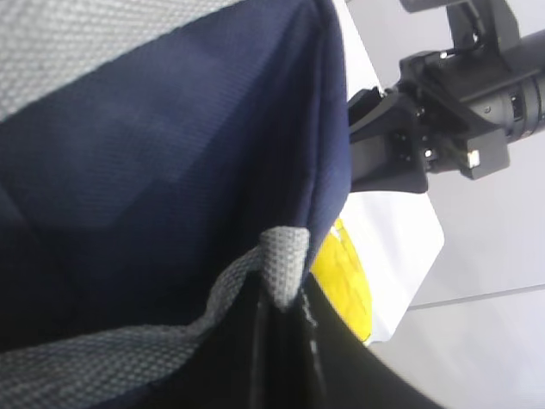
* **real distance pixel (286, 346) to pixel (291, 308) (centimeters):** 0.8
* **real distance pixel (522, 336) to pixel (320, 347) (centimeters):** 130.4
* **real distance pixel (473, 256) to pixel (467, 341) (centimeters):** 32.7
* **pixel (522, 336) depth value (centimeters):** 115.7
* **depth of pixel (286, 346) (centimeters):** 9.4
* **measured depth of pixel (473, 256) (centimeters):** 105.7
* **depth excess of pixel (467, 341) over pixel (374, 206) (centimeters):** 56.7
